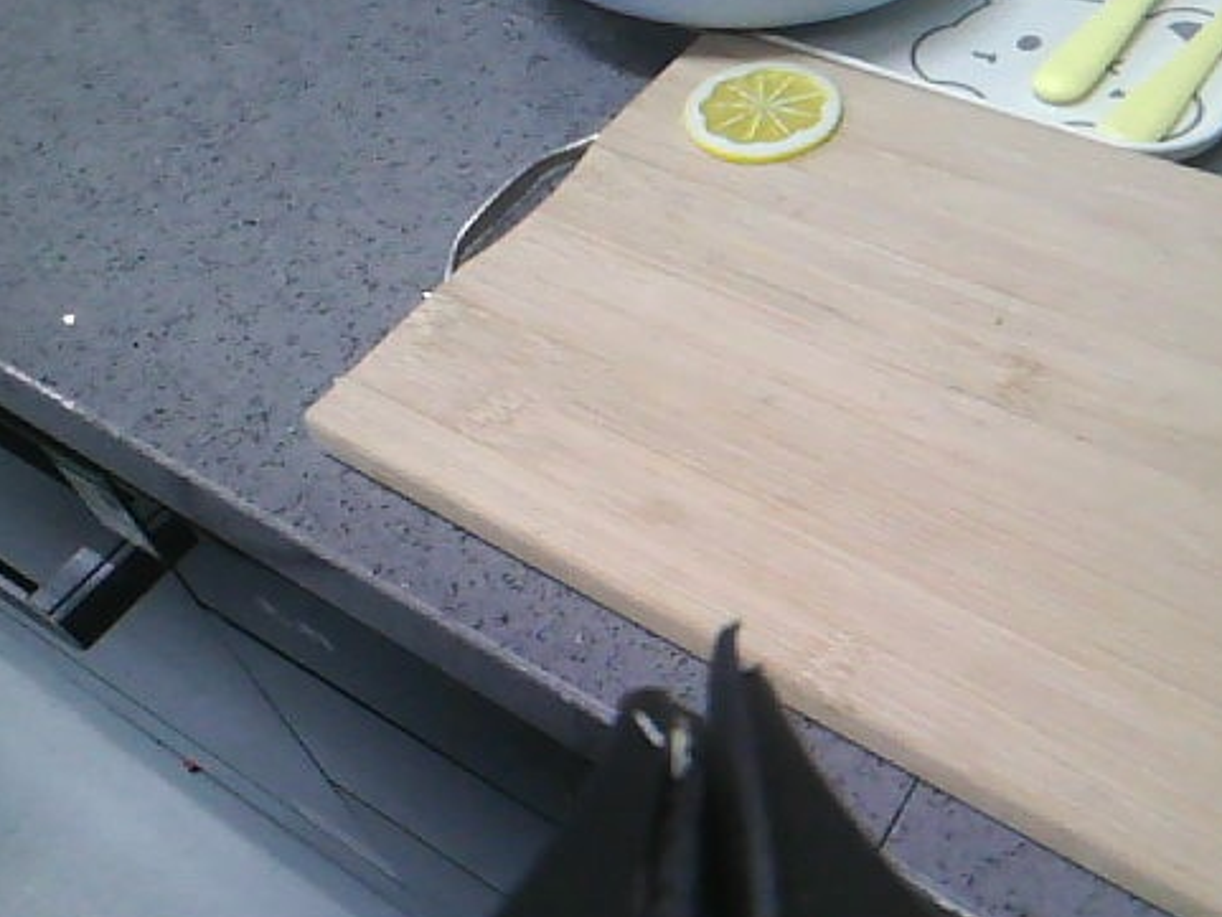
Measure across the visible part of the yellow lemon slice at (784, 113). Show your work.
Real size ≈ 5.8 cm
Edges: (684, 113), (842, 113)
Apparent size = 842 − 684 = 158 px
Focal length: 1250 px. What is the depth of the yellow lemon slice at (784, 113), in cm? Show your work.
Distance from the camera = focal length × real size ÷ apparent size = 1250 × 5.8 ÷ 158 = 45.9 cm
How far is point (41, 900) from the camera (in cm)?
114.5
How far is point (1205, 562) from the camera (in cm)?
33.2
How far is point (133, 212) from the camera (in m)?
0.491
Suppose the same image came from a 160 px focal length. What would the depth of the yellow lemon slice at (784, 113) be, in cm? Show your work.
Distance from the camera = focal length × real size ÷ apparent size = 160 × 5.8 ÷ 158 = 5.9 cm
